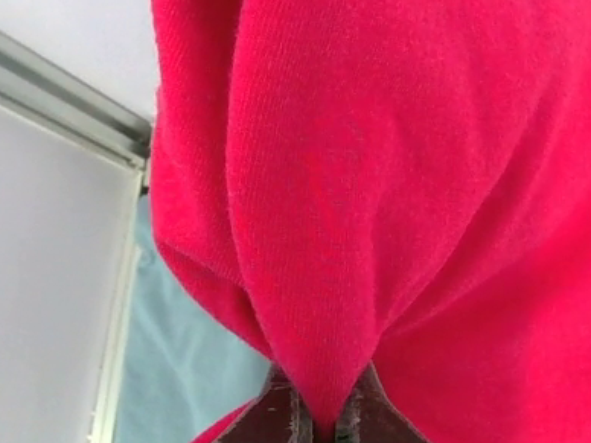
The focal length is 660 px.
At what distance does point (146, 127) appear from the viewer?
1.690 ft

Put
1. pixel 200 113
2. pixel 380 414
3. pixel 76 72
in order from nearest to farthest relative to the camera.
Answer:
pixel 380 414, pixel 200 113, pixel 76 72

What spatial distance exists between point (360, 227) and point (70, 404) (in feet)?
1.369

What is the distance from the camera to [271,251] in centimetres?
10.9

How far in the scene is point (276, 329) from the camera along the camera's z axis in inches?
4.29

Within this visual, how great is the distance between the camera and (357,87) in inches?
4.66

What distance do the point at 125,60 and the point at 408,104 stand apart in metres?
0.324

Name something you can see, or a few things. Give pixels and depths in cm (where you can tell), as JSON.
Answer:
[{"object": "red t-shirt", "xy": [500, 200]}, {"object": "grey-blue t-shirt", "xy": [185, 373], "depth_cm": 37.6}]

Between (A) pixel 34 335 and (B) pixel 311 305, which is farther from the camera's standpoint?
(A) pixel 34 335

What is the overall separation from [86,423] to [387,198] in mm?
427

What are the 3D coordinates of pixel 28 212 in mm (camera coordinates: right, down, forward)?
(-178, -5, 451)

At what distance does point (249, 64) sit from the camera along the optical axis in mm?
109

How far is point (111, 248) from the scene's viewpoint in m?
0.511

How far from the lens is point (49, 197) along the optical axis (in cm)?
46.6

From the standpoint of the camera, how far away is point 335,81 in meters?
0.116

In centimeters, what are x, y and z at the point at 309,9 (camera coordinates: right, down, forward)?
(0.3, -3.5, 11.3)

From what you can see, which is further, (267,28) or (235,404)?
(235,404)

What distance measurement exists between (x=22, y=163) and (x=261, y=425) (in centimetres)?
40.2
